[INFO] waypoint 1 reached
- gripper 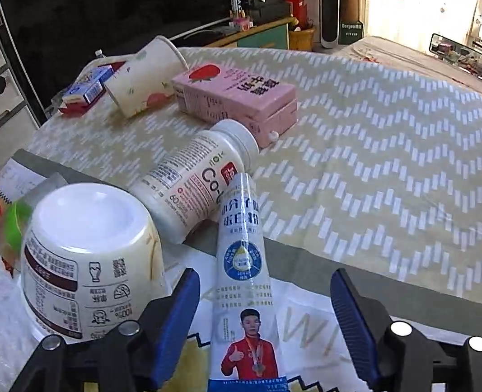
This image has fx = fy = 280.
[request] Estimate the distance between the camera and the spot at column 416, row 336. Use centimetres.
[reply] 6.1 centimetres
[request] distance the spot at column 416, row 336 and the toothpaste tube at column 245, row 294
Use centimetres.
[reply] 8.1 centimetres
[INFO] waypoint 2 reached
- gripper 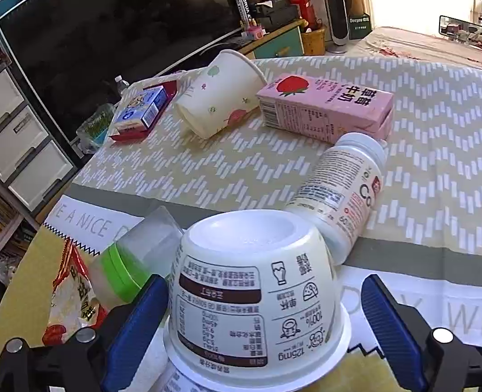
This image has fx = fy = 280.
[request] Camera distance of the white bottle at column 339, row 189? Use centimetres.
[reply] 14.8 centimetres
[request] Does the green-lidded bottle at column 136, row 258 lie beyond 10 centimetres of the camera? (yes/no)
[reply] yes
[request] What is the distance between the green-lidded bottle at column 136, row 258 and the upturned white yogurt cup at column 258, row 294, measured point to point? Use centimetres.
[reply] 9.7 centimetres
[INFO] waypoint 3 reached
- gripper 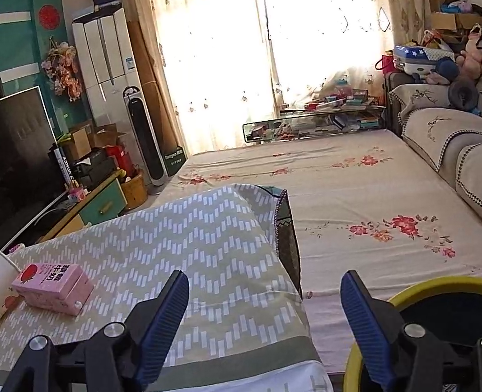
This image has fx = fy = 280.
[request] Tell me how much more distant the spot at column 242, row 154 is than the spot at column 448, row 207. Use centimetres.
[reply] 124.7 centimetres
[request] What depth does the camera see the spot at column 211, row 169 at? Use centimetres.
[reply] 211.9 centimetres
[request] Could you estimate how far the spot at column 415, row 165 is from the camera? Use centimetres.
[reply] 144.8 centimetres
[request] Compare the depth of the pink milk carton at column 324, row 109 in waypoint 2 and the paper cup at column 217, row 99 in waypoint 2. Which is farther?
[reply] the paper cup
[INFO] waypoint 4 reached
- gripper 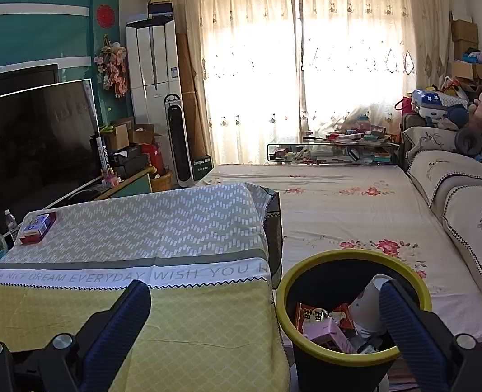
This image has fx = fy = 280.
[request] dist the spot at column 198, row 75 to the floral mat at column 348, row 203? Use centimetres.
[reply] 218.8 centimetres
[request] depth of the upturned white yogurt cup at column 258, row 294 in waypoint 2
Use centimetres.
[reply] 9.2 centimetres
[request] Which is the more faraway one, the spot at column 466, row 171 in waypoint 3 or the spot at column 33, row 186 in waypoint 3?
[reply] the spot at column 33, row 186 in waypoint 3
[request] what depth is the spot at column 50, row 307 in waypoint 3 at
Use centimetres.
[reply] 25.9 centimetres
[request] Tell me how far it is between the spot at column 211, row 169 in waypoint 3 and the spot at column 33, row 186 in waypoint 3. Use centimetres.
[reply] 136.3 centimetres
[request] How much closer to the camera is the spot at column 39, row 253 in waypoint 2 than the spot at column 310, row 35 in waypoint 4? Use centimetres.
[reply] 213.2 centimetres
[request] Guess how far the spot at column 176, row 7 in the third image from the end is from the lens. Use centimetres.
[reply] 140.8 centimetres
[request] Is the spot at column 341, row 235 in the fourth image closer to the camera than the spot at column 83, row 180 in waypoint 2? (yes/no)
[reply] no
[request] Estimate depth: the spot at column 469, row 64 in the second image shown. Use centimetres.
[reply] 115.6 centimetres
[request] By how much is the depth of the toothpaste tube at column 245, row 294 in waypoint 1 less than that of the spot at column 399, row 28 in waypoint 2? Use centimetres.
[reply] 162.5 centimetres
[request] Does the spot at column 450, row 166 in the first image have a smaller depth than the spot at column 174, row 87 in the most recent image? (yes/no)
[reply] yes
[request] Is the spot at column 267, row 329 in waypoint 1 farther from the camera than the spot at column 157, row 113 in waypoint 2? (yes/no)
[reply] no
